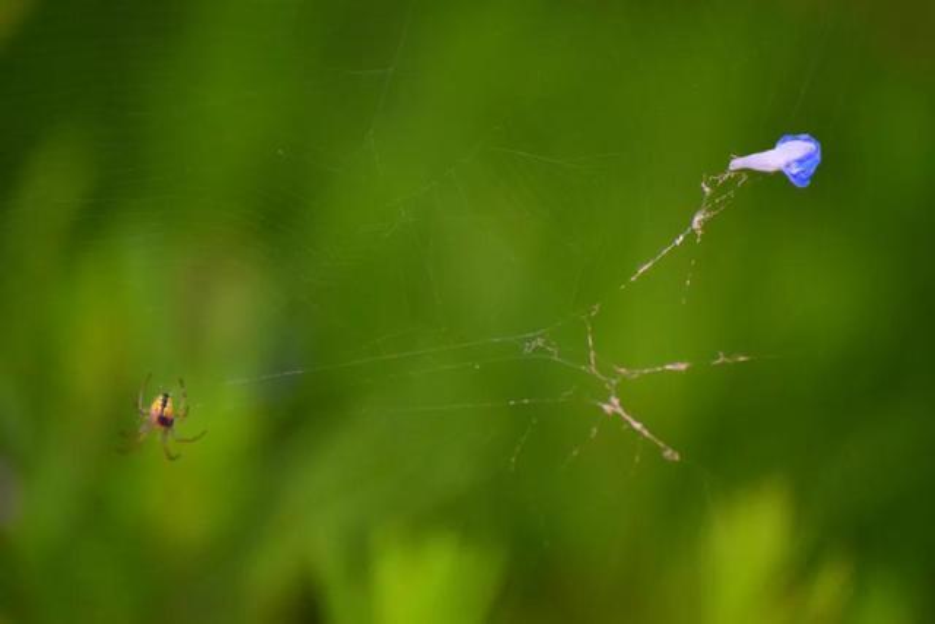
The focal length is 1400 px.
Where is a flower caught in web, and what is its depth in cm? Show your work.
Pixel: (785, 158)
Opposite edges: (729, 165), (820, 155)
Apparent size = sqrt((820 - 729)^2 + (165 - 155)^2) = 92 px
True size ≈ 1.4 cm
Distance = focal length * true size / apparent size = 1400 * 1.4 / 92 = 21.3 cm
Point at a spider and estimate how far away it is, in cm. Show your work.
Pixel: (164, 417)
Opposite edges: (151, 373), (174, 459)
Apparent size = sqrt((174 - 151)^2 + (459 - 373)^2) = 89 px
True size ≈ 1.3 cm
Distance = focal length * true size / apparent size = 1400 * 1.3 / 89 = 20.4 cm
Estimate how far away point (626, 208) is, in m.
0.21
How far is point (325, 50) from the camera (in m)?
0.21
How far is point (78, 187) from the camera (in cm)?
20.7
